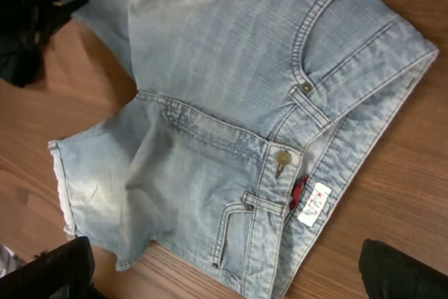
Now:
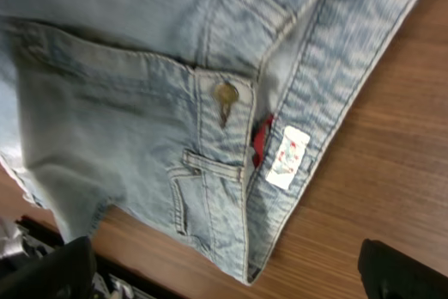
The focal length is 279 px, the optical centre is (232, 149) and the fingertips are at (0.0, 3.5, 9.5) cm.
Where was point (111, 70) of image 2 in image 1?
[216, 133]
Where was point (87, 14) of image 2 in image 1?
[214, 102]
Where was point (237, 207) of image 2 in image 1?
[276, 235]
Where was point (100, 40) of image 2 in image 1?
[215, 116]
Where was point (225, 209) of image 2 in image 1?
[265, 237]
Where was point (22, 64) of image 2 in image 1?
[159, 121]
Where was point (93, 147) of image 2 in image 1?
[173, 183]
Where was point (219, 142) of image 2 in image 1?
[272, 187]
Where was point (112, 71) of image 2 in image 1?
[216, 134]
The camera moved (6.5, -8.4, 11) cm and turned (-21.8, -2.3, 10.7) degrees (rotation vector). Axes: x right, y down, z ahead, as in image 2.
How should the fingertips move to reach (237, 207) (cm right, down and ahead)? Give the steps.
In image 1: (276, 235)
Lens distortion: small
With the camera's turn undone = (276, 235) rotated by (21.8, 2.3, -10.7) degrees = (291, 117)
Disparity in y = 117 - 207 = -90 px
Pixels from centre = 117 - 149 = -32 px
Depth = (focal length * move down - pixels from centre * move ahead) / disparity = (279 * (-8.4) - (-32) * 11) / (-90) = (-2343.6 - (-352)) / (-90) = -1991.6 / (-90) = 22.1 cm
Right of the camera = (x - centre x) * depth / focal length = (237 - 232) * 22.1 / 279 = 0.4 cm
Down from the camera = (y - centre y) * depth / focal length = (207 - 149) * 22.1 / 279 = 4.6 cm
Offset = (right, down, depth) - fingertips = (0.4, 4.6, 22.1) - (0.0, 3.5, 9.5) = (0.4, 1.1, 12.6) cm
Between the fingers? no
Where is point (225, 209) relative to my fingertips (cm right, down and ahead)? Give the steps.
In image 1: (265, 237)
Lens distortion: small
With the camera's turn undone = (265, 237) rotated by (21.8, 2.3, -10.7) degrees = (280, 120)
Disparity in y = 120 - 209 = -89 px
Pixels from centre = 120 - 149 = -29 px
Depth = (focal length * move down - pixels from centre * move ahead) / disparity = (279 * (-8.4) - (-29) * 11) / (-89) = (-2343.6 - (-319)) / (-89) = -2024.6 / (-89) = 22.7 cm
Right of the camera = (x - centre x) * depth / focal length = (225 - 232) * 22.7 / 279 = -0.6 cm
Down from the camera = (y - centre y) * depth / focal length = (209 - 149) * 22.7 / 279 = 4.9 cm
Offset = (right, down, depth) - fingertips = (-0.6, 4.9, 22.7) - (0.0, 3.5, 9.5) = (-0.6, 1.4, 13.2) cm
Between the fingers? no
